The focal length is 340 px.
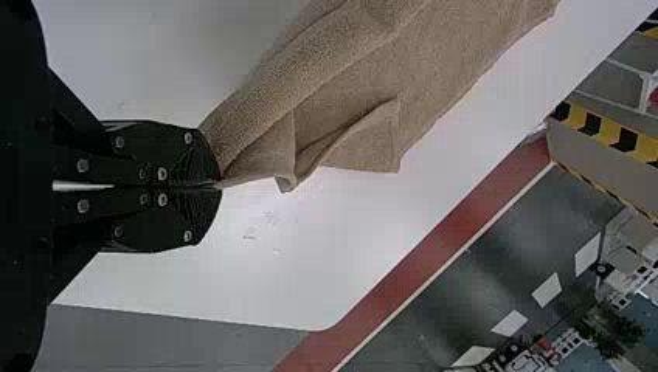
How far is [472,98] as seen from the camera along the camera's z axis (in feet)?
1.444

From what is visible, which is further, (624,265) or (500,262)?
(624,265)

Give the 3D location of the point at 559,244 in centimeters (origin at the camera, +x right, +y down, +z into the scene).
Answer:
(311.8, 82.7, 462.3)

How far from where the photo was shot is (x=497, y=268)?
386.1cm

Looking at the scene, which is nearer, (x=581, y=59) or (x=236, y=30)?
(x=236, y=30)

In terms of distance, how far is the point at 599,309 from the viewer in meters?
11.040

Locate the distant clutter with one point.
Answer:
(536, 355)

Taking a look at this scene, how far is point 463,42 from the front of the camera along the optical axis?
36.4cm

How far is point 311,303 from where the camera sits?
54.4 centimetres

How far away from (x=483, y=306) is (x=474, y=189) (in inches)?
113.32

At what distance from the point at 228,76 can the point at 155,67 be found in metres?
0.052

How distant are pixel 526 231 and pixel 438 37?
3.844 metres

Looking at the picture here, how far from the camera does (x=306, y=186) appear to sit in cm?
38.7

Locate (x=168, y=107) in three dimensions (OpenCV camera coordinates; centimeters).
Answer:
(-13.0, -6.0, 26.2)

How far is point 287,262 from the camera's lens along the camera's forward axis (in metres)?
0.453

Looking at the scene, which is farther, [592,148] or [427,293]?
[427,293]

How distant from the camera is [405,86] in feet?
1.194
